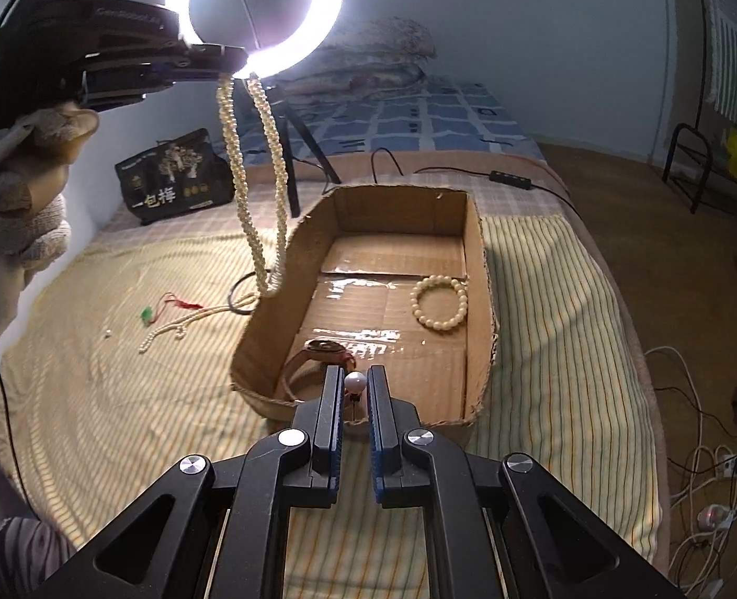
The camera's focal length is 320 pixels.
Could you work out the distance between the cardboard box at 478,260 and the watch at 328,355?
152mm
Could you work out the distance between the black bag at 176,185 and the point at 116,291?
228mm
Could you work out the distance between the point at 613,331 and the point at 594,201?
1095mm
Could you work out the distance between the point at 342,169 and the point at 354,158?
49mm
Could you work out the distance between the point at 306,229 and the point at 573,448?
322mm
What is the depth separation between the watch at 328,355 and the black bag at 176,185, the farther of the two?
244mm
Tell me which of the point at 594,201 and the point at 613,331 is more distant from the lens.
the point at 594,201
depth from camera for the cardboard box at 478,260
271mm
